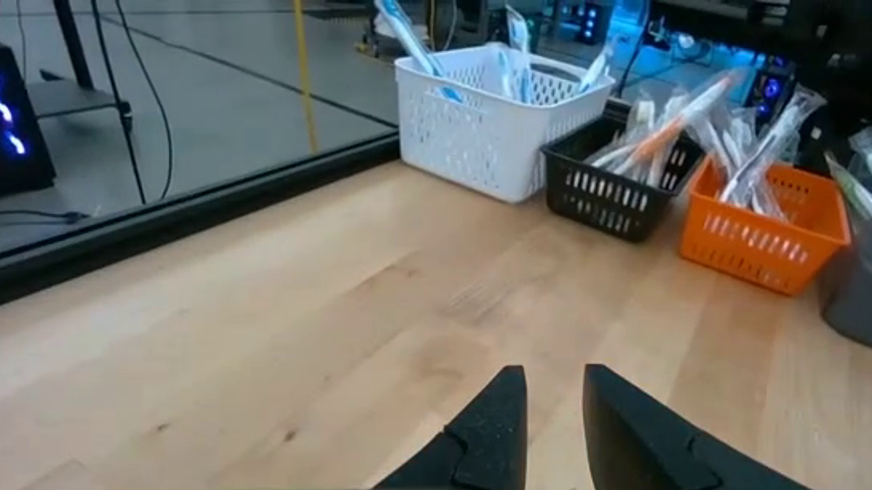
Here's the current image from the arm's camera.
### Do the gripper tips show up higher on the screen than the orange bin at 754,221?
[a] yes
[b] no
[b]

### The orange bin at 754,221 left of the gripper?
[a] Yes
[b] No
[b]

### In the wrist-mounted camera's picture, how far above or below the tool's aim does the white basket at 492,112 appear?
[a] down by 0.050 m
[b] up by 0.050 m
[b]

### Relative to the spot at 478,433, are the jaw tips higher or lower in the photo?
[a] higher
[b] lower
[a]

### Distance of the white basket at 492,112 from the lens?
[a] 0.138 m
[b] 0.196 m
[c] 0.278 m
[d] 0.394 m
[d]

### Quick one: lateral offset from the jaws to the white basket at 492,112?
left by 0.020 m

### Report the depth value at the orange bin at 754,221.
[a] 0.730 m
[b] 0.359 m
[b]

